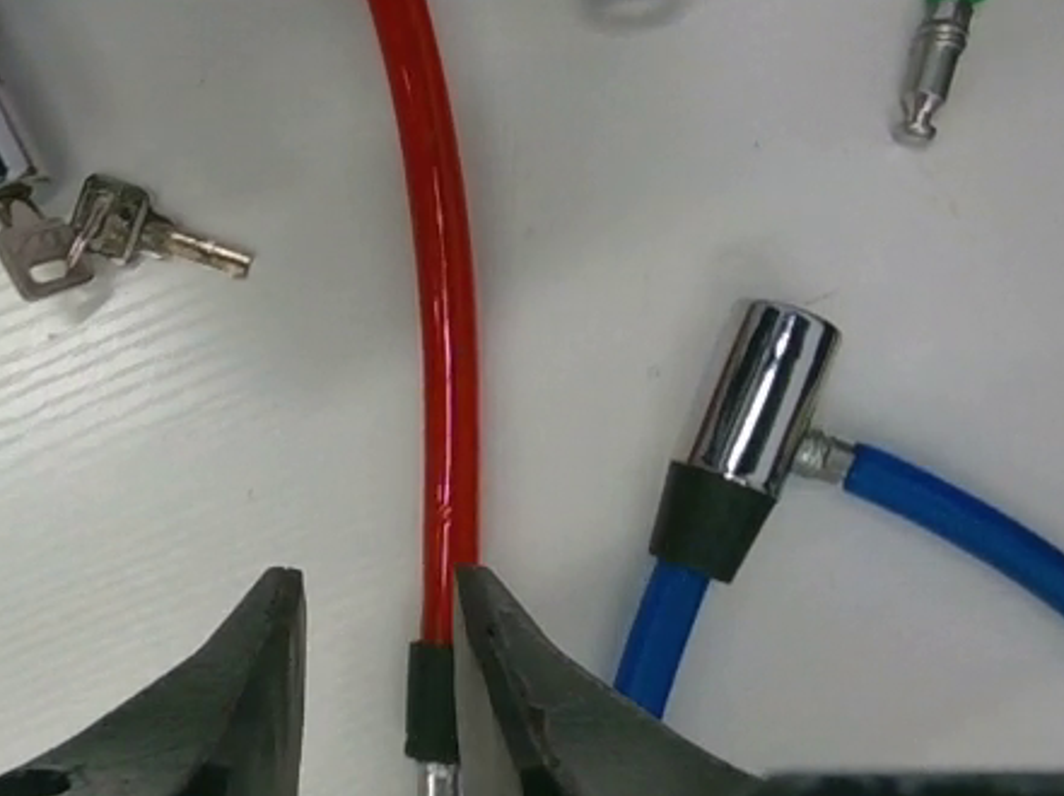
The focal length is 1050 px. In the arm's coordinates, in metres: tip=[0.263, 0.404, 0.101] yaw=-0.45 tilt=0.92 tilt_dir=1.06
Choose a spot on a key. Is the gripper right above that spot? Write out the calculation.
Key: at (121, 230)
Where the gripper would land: (354, 554)
Offset right in the image ≈ -0.051 m
Offset up in the image ≈ 0.072 m
Image right, in the arm's axes = (cos(yaw), sin(yaw)) = (cos(-0.45), sin(-0.45)) = (0.900, -0.435)
Image up, in the arm's axes = (-sin(yaw), cos(yaw)) = (0.435, 0.900)
Move = offset right · image right + offset up · image up = -0.051 · (0.900, -0.435) + 0.072 · (0.435, 0.900) = (-0.015, 0.087) m
Target = tip + move = (0.263, 0.404) + (-0.015, 0.087) = (0.248, 0.491) m
Distance to move = √((-0.015)² + 0.087²) = 0.088 m
Lined up (within 0.02 m)? 0.088 ≥ 0.02, so no
